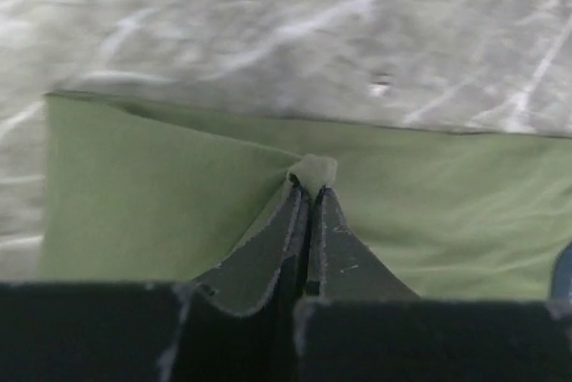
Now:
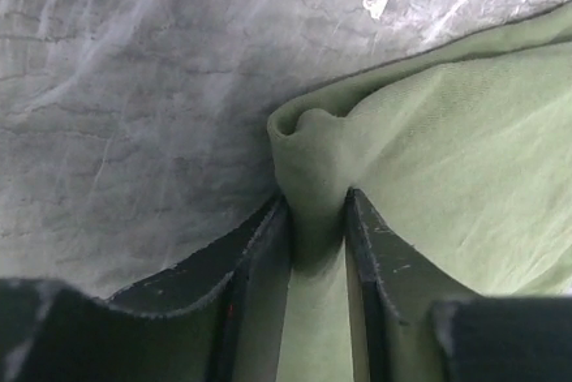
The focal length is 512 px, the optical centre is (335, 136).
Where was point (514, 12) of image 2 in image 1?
[467, 124]
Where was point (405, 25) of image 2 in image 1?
[394, 106]
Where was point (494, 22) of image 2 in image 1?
[452, 127]
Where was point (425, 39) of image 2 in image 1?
[405, 120]
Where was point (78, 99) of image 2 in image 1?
[220, 83]
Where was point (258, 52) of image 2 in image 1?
[308, 92]
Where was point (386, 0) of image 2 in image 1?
[383, 87]
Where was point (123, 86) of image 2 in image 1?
[241, 84]
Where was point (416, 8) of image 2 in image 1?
[401, 98]
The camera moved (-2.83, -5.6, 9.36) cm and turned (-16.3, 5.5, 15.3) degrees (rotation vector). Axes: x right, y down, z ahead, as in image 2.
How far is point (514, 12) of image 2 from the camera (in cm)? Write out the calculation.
Same point in image 1: (467, 124)
Lens distortion: small
Corrected for the turn = (467, 124) rotated by (16.3, -5.5, -15.3) degrees = (394, -53)
Disparity in x = 394 - 514 = -120 px
Pixels from centre = 394 - 335 = 59 px
Depth = (focal length × move right - pixels from centre × move ahead) / disparity = (512 × (-2.83) - 59 × 9.36) / (-120) = (-1448.96 - 552.24) / (-120) = -2001.2 / (-120) = 16.7 cm
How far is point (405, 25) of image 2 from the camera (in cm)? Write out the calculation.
Same point in image 1: (394, 106)
Lens distortion: small
Corrected for the turn = (394, 106) rotated by (16.3, -5.5, -15.3) degrees = (316, -54)
Disparity in x = 316 - 405 = -89 px
Pixels from centre = 316 - 335 = -19 px
Depth = (focal length × move right - pixels from centre × move ahead) / disparity = (512 × (-2.83) - (-19) × 9.36) / (-89) = (-1448.96 - (-177.84)) / (-89) = -1271.12 / (-89) = 14.3 cm
